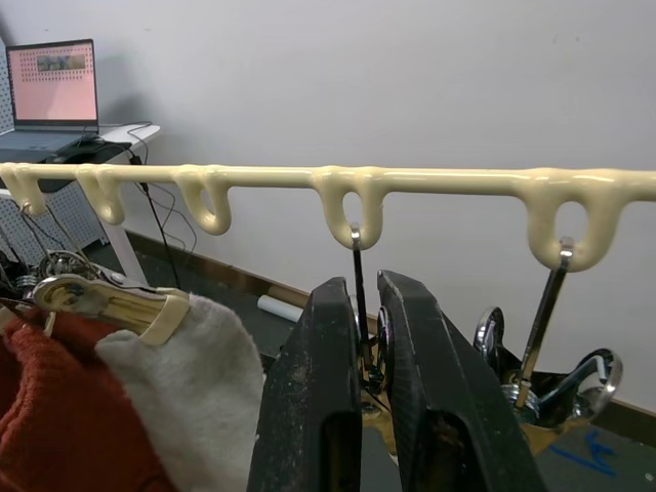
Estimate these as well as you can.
In terms of distance to the camera, between the point at (446, 352) and the laptop at (50, 77) the larger belongs to the laptop at (50, 77).
In the comparison between the point at (284, 404) and the point at (343, 187), the closer to the camera is the point at (284, 404).
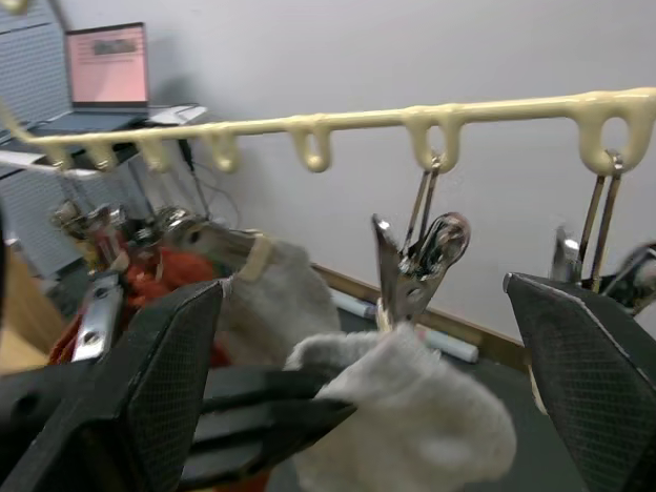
In terms of distance to the camera, between the point at (431, 284) and the point at (246, 429) the larger belongs to the point at (431, 284).
In the comparison between the point at (243, 441) and the point at (638, 452), the closer to the camera is the point at (638, 452).
